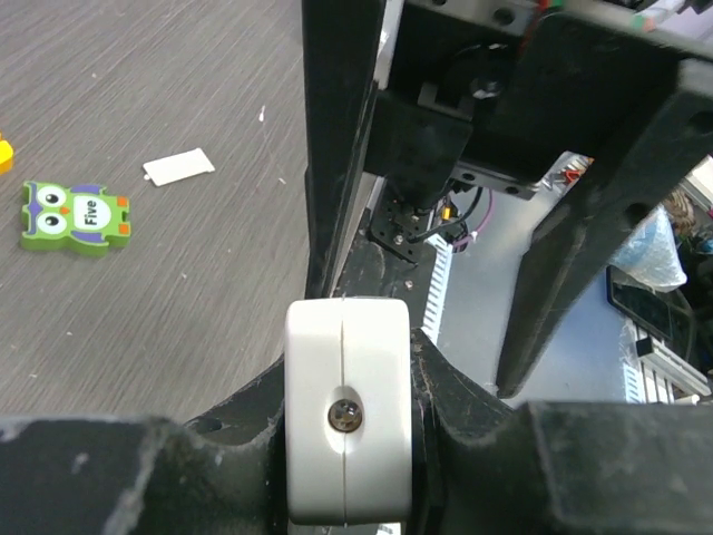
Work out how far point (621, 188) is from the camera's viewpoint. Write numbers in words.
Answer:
Six inches.
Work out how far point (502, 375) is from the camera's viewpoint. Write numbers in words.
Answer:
Seven inches.
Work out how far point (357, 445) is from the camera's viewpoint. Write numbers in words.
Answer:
Three inches.
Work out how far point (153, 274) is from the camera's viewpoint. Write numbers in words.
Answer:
Fifteen inches.
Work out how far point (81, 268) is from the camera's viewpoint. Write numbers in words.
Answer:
Fourteen inches.
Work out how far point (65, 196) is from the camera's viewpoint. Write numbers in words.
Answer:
Fourteen inches.
